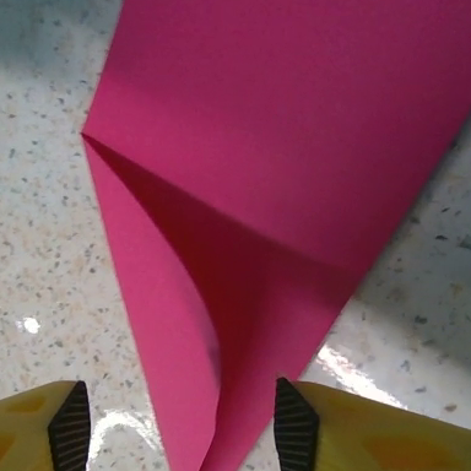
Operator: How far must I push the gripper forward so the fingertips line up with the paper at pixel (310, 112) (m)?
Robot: ~0.05 m.
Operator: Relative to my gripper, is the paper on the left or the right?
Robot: Right.
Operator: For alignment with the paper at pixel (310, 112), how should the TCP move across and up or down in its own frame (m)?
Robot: Right 0.03 m; up 0.05 m.
